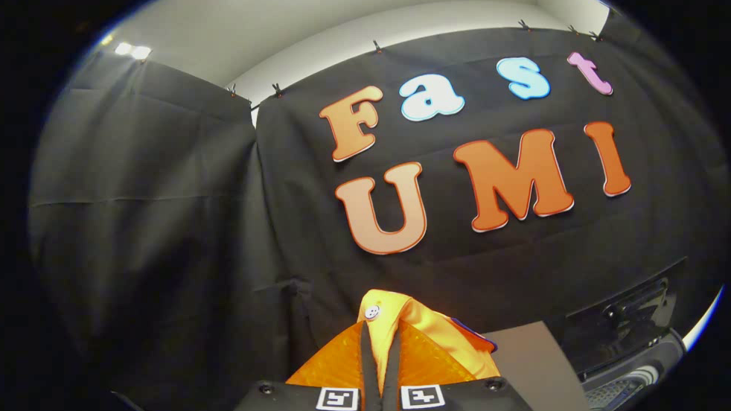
Depth estimate for the point at (340, 240), please. In centimeters, please. Tell me briefly. 87.4 centimetres from the camera.
distance the point at (572, 132) and the point at (316, 308)
In centimeters, please. Tell me briefly. About 124.7 centimetres.
what depth is the point at (316, 308) at
In centimeters, please. Answer in a sentence. The camera is 84.4 centimetres from the point at (316, 308).
Depth reading at the point at (491, 266)? In centimeters, please. Answer in a sentence. That's 66.6 centimetres.
Estimate how far the point at (317, 258) lies from the point at (196, 117) in the physical scene. In centimeters, please. Tell me briefly. Roughly 78.7 centimetres.
Pick the nearer of the point at (572, 132) and the point at (298, 341). Answer in a sentence. That would be the point at (572, 132).
